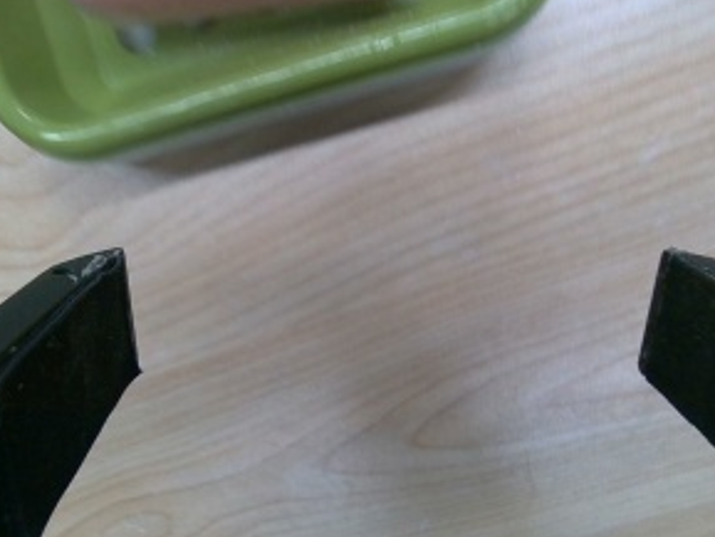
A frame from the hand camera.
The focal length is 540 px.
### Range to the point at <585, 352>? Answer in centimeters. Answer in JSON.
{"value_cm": 15.9}

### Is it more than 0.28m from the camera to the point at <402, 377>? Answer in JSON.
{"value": false}

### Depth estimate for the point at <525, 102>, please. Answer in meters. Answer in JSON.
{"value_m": 0.147}

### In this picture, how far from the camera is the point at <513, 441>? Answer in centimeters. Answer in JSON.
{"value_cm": 16.4}

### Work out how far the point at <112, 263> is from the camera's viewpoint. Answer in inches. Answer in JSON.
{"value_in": 3.3}

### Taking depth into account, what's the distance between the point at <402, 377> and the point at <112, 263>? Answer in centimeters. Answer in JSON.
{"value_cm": 9.9}

